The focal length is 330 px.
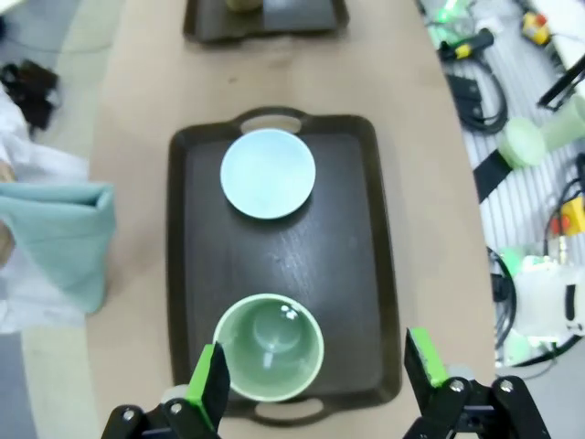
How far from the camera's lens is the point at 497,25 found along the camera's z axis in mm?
702

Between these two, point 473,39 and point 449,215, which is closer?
point 449,215

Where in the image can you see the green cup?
(267,346)

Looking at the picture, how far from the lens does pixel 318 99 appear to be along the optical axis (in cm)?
47.7

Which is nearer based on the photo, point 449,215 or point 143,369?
point 143,369

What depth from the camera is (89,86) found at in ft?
4.873

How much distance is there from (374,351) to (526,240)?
17.52 inches

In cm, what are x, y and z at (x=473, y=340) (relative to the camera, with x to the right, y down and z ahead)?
(25.9, 16.5, 40.7)

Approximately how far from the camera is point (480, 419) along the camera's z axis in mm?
79

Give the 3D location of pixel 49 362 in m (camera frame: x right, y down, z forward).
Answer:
(-1.197, 0.678, 1.225)

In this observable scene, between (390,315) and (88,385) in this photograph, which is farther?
(88,385)

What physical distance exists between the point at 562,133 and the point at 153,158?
2.693ft

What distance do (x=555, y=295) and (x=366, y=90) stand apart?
18.23 inches

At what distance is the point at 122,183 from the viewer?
17.74 inches

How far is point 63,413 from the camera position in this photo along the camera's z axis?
46.05 inches

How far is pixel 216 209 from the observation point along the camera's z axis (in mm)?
438

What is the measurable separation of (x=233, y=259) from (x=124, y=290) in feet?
0.543

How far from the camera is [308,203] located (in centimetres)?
43.9
